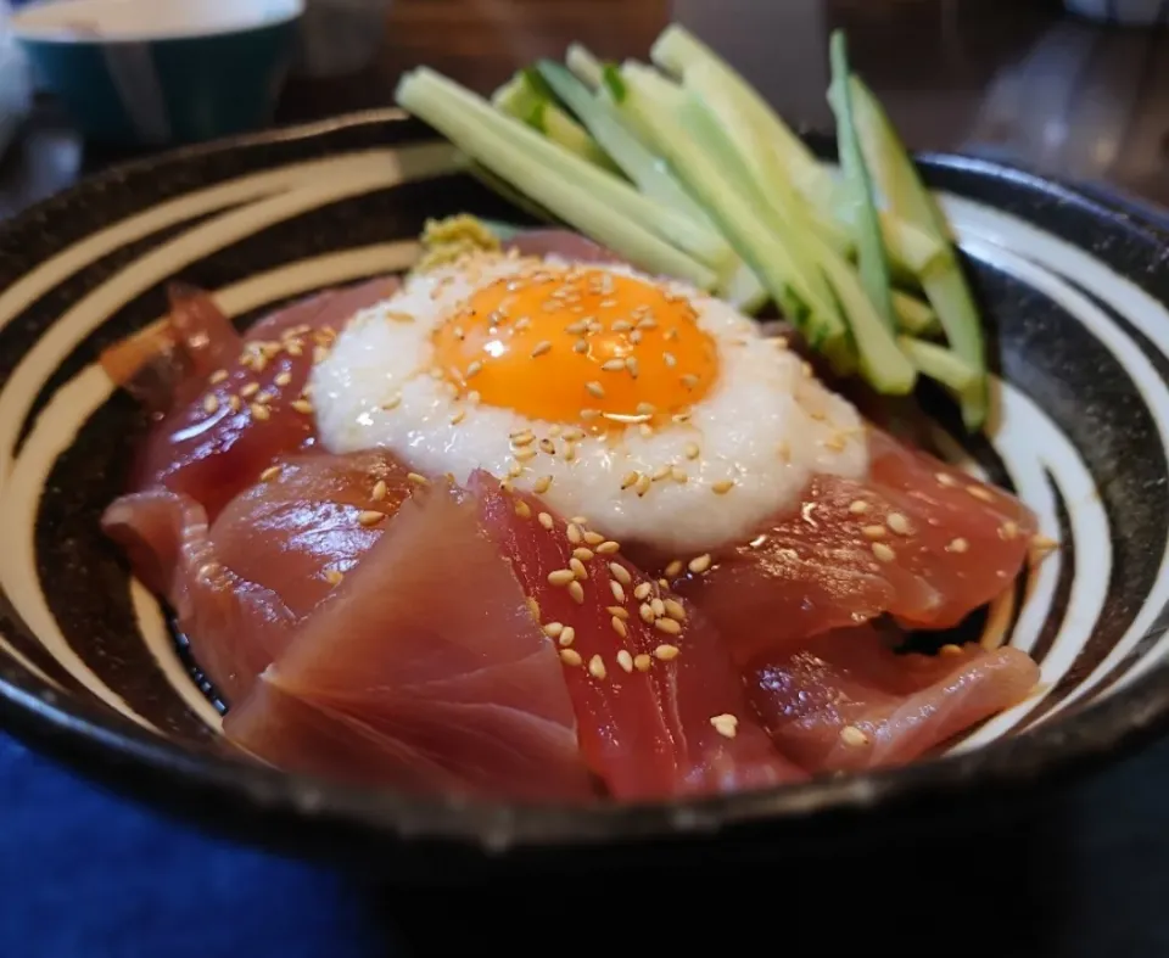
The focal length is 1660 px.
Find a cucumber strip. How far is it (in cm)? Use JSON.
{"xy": [935, 224], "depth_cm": 27.0}
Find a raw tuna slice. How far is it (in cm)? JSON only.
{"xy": [421, 676], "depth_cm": 19.0}
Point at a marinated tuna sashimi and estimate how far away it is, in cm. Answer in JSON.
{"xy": [868, 555], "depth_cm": 21.7}
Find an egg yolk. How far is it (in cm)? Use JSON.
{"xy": [577, 347], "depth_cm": 23.0}
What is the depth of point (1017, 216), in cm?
26.3
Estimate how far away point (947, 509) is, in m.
0.228
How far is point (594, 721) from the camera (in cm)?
19.3
